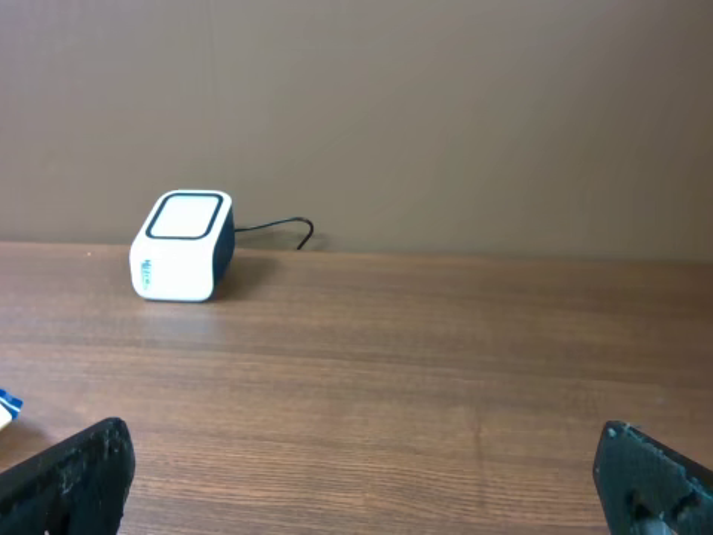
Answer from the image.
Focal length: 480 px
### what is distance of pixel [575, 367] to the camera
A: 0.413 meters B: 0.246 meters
A

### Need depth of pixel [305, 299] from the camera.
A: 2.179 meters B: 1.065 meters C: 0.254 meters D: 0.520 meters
D

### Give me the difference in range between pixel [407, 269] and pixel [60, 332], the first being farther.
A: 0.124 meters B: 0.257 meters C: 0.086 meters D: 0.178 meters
A

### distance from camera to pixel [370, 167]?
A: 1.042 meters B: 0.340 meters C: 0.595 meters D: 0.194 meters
C

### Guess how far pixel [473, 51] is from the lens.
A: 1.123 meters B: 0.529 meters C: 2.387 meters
B

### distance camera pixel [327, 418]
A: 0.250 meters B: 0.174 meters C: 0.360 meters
C

